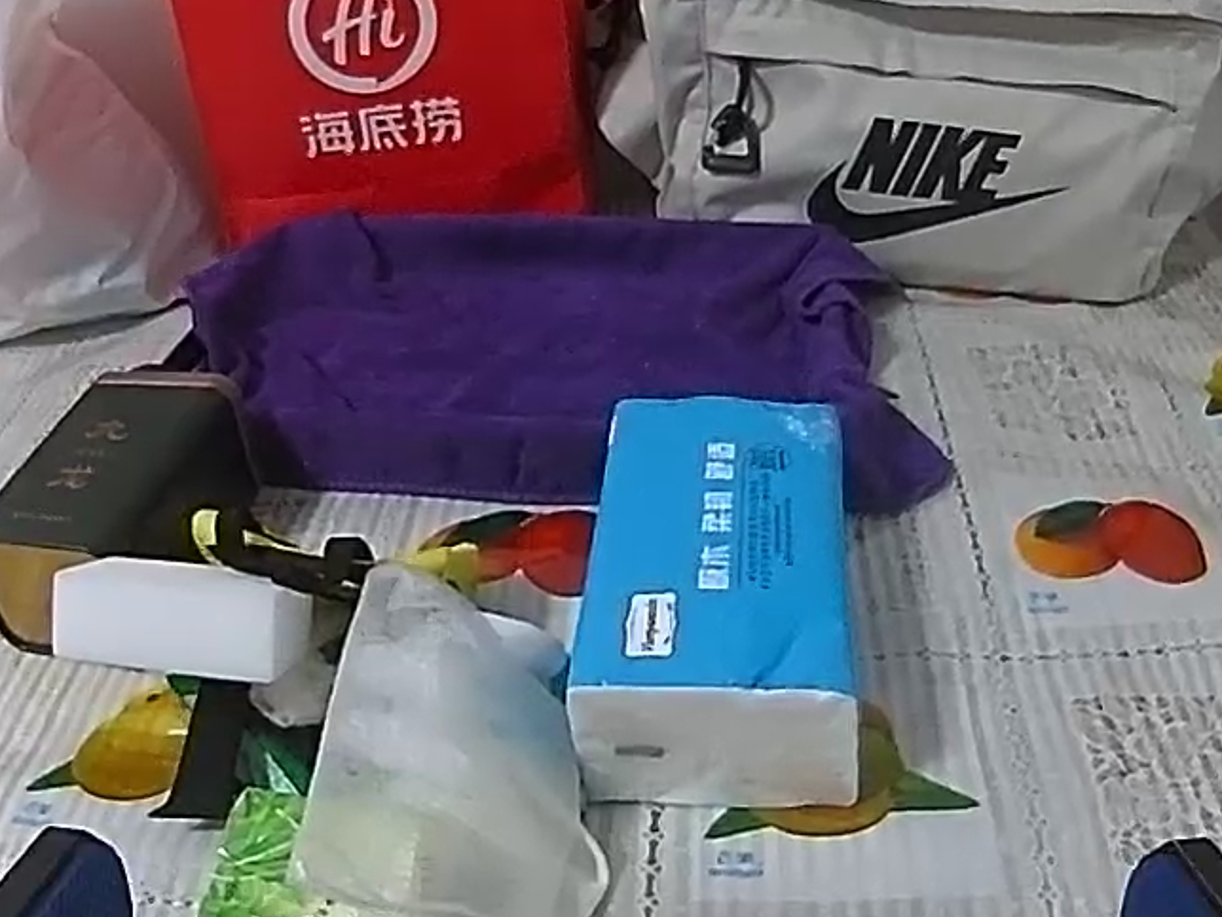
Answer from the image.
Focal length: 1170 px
The purple towel at pixel column 462, row 357 is placed, relative to the blue tissue pack, to the left in this shot.
Relative to the blue tissue pack, the purple towel at pixel column 462, row 357 in camera depth is farther.
In the image, the white sponge block at pixel column 145, row 616 is, relative to the purple towel at pixel column 462, row 357, on the left.
